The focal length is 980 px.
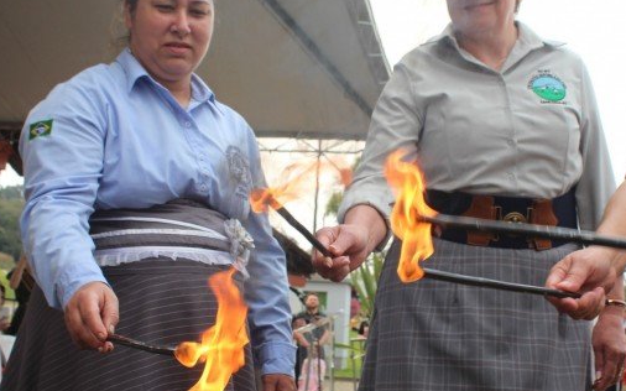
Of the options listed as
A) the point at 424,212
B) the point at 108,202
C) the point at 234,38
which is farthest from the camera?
the point at 234,38

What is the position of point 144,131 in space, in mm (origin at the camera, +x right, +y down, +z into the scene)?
(-444, -168, 2612)

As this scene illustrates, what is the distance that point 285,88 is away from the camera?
846 cm

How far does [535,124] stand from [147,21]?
1141mm

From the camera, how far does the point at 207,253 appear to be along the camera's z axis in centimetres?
256

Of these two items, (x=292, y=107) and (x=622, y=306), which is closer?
(x=622, y=306)

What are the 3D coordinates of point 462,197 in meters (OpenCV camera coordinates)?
(0.43, 0.01, 2.80)

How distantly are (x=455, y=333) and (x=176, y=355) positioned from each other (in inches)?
41.3

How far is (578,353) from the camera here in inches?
108

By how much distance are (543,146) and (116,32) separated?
144cm

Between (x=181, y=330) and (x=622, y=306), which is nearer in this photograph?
(x=181, y=330)

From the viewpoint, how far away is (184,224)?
8.34 feet

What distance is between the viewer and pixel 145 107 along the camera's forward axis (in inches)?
106

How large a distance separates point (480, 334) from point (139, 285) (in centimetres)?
95

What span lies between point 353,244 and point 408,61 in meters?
0.87

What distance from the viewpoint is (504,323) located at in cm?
272

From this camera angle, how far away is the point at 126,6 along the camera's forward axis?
293cm

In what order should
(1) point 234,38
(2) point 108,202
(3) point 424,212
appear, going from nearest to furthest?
(3) point 424,212 < (2) point 108,202 < (1) point 234,38

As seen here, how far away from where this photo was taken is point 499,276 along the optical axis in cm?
274

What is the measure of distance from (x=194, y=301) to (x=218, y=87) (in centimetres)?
623

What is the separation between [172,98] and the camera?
8.90 feet

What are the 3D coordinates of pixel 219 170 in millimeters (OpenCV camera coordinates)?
(-255, -69, 2703)

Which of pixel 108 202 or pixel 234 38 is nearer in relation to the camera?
pixel 108 202
